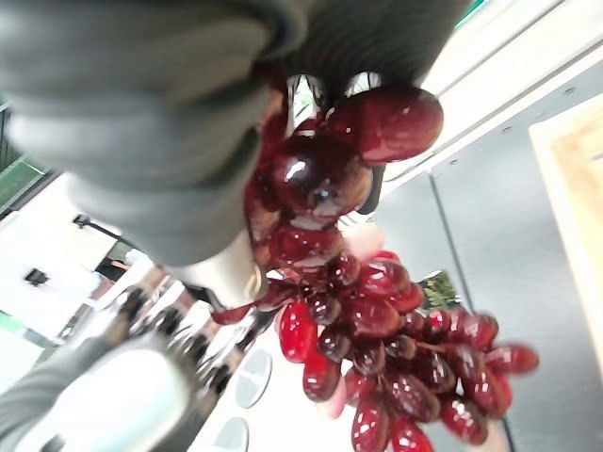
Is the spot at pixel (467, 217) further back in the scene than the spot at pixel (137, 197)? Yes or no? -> Yes
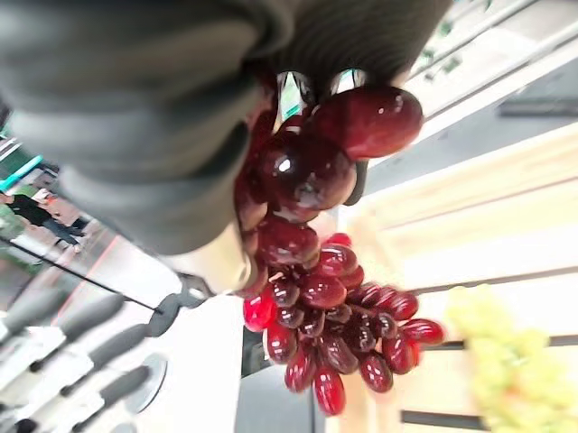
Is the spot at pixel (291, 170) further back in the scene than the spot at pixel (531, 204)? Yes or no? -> No
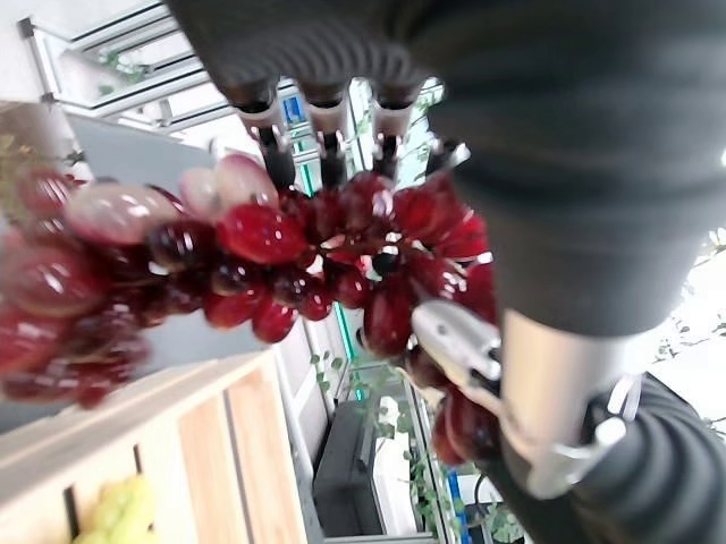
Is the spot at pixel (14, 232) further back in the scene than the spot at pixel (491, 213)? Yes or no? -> Yes
